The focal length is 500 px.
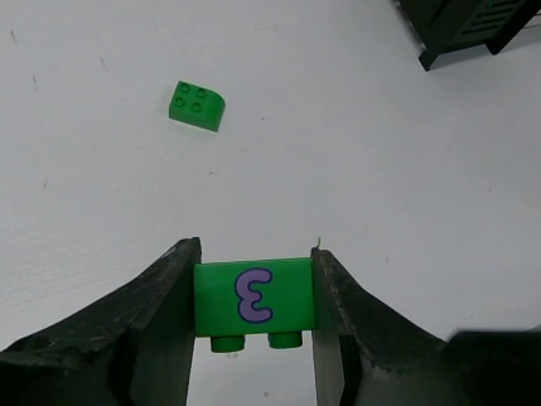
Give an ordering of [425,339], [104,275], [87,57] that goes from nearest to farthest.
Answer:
[425,339] → [104,275] → [87,57]

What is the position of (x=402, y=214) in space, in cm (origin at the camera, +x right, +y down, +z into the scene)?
(12.7, 1.2, 47.6)

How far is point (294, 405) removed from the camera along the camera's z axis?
0.393 m

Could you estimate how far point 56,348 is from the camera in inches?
2.79

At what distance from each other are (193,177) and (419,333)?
1.252 ft

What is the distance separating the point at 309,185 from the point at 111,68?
219 mm

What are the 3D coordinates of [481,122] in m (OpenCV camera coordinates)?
(0.231, -0.088, 0.538)

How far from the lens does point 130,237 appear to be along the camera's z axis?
0.416 m

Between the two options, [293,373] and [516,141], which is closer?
[293,373]

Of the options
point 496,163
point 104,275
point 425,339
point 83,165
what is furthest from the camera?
point 496,163

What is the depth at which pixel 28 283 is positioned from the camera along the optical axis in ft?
1.269

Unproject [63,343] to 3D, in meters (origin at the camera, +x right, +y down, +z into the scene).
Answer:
(-0.031, 0.021, 0.074)

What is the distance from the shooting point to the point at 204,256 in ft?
1.387

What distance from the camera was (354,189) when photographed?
47.6 centimetres

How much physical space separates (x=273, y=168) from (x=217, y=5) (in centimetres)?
19.6

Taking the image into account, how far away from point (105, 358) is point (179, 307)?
4.9 cm

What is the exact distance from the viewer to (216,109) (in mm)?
458

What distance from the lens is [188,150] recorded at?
45.6 cm

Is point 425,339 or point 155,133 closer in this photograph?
point 425,339

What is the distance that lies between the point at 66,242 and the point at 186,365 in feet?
1.026

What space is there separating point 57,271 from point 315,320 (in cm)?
32.7

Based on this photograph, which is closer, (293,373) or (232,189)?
(293,373)

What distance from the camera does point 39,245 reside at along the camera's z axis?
0.399m
